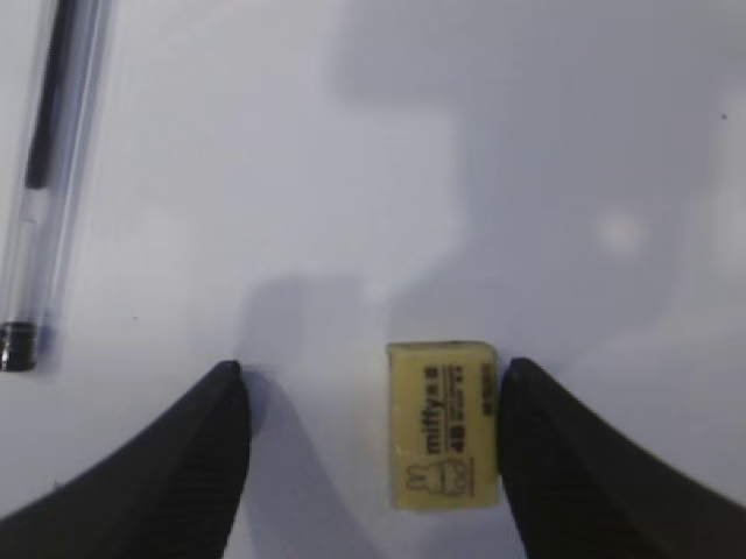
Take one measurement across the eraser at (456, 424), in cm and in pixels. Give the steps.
Actual size: about 2.1 cm
Edge pixels: (390, 426), (496, 424)
Size in the image = sqrt((496 - 390)^2 + (426 - 424)^2) = 106 px
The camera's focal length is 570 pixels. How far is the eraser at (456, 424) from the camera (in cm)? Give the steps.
Distance = focal length * actual size / size in the image = 570 * 2.1 / 106 = 11.3 cm
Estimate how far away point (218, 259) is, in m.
0.123
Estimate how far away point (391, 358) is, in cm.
11.6
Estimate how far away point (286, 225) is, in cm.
12.4
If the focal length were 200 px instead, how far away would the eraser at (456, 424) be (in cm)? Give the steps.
Distance = focal length * actual size / size in the image = 200 * 2.1 / 106 = 4.0 cm
